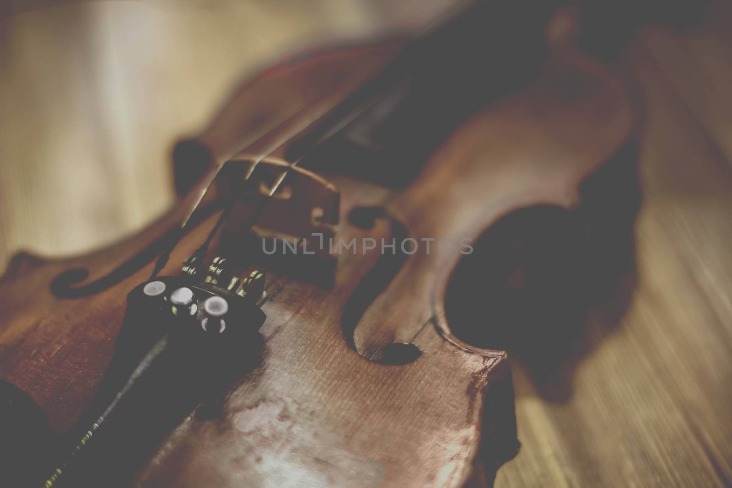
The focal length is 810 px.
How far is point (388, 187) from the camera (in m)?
0.257
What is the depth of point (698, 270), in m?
0.297
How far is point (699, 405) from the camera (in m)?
0.255
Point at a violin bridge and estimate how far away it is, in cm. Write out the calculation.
Location: (285, 219)
Opposite edges: (239, 156), (331, 283)
Size in the image = sqrt((331 - 239)^2 + (283 - 156)^2) = 157 px
Actual size ≈ 4.3 cm
Distance from the camera = focal length * actual size / size in the image = 810 * 4.3 / 157 = 22.2 cm
